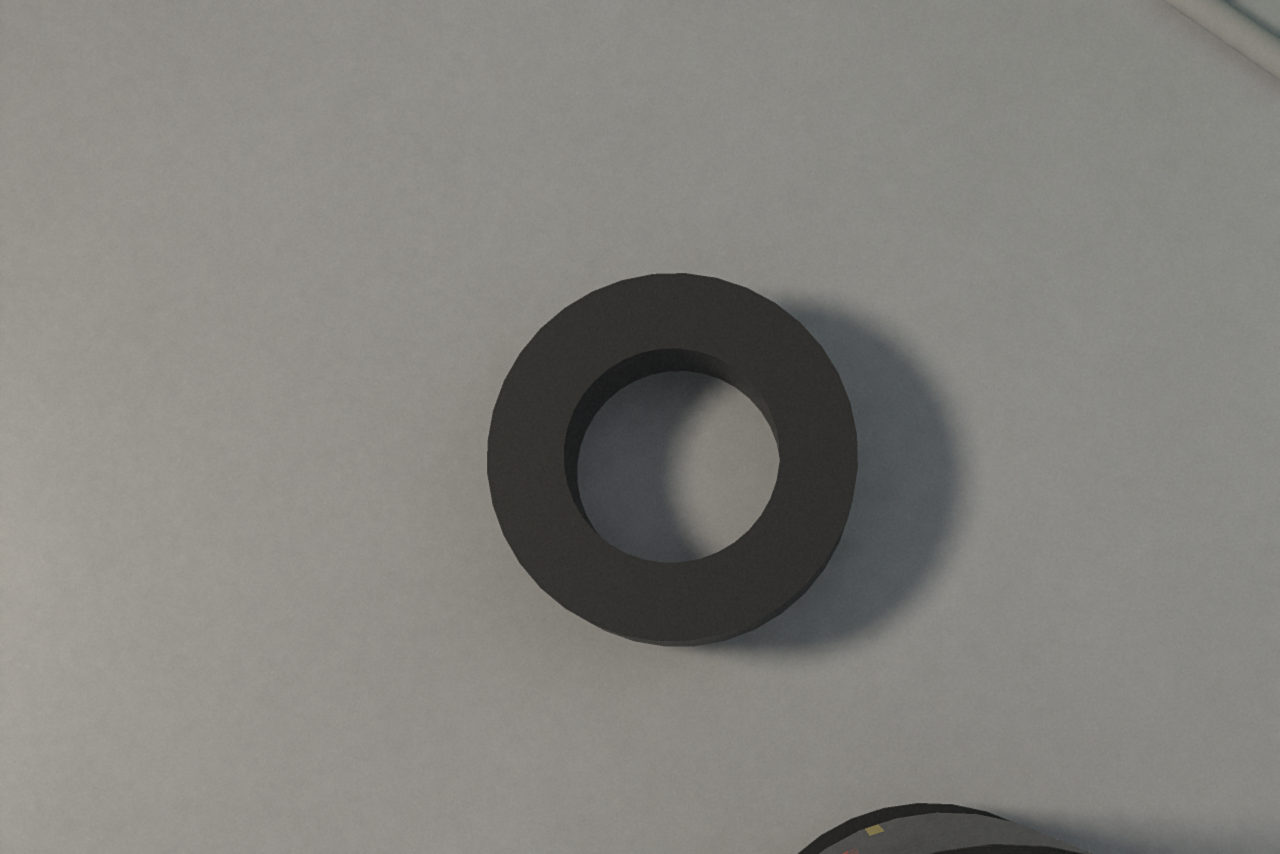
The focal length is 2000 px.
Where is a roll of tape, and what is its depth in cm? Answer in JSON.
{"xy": [630, 351], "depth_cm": 29.8}
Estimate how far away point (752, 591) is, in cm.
29.1
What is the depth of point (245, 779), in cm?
31.2
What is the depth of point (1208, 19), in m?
0.314
